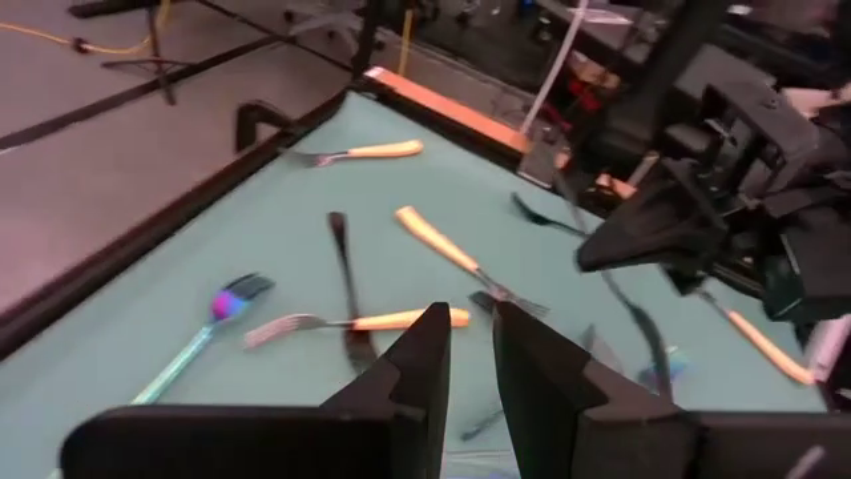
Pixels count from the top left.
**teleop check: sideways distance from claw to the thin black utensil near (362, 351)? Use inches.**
Left by 2.7 in.

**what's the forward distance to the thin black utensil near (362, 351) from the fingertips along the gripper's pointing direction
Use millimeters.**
Around 217 mm.

